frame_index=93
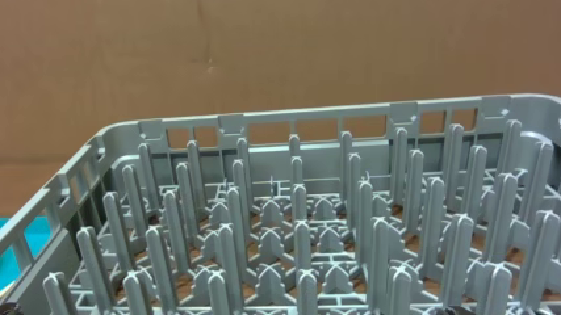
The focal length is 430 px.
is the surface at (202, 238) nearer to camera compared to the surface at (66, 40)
yes
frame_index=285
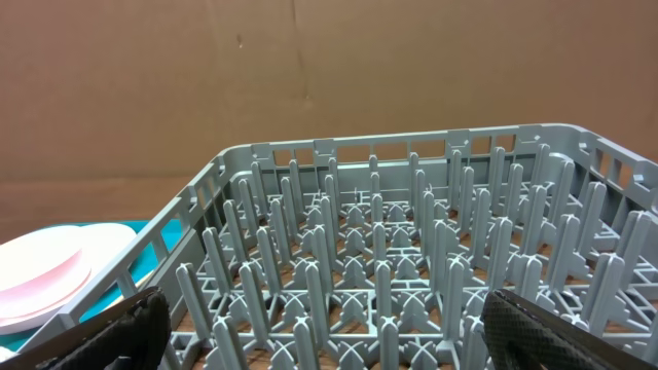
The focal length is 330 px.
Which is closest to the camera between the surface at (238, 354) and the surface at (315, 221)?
the surface at (238, 354)
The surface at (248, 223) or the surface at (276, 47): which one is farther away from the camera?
the surface at (276, 47)
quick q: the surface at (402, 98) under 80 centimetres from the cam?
yes
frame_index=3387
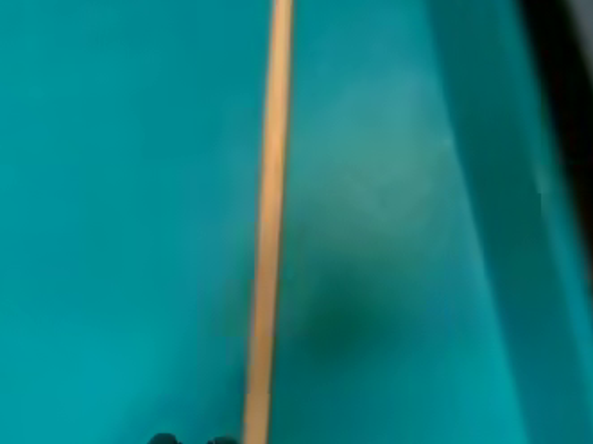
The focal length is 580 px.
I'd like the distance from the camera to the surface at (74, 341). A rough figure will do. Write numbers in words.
sixteen centimetres
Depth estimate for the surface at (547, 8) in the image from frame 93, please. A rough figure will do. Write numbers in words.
fifty-four centimetres
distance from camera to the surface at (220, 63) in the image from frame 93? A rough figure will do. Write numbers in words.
fifty-eight centimetres
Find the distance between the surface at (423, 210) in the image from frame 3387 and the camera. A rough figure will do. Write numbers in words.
sixteen centimetres
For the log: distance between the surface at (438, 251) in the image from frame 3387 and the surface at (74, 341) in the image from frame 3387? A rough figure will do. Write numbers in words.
ten centimetres
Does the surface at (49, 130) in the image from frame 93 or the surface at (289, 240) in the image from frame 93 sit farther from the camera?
the surface at (49, 130) in the image from frame 93
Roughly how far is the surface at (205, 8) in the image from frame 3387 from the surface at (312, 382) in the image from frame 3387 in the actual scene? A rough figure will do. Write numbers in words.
eleven centimetres
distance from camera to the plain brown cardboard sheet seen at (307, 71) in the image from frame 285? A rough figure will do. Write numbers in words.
fifty-six centimetres
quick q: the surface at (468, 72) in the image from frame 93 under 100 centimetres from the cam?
yes
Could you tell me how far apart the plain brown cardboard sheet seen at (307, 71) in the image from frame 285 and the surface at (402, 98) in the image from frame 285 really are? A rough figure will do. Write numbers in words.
sixteen centimetres
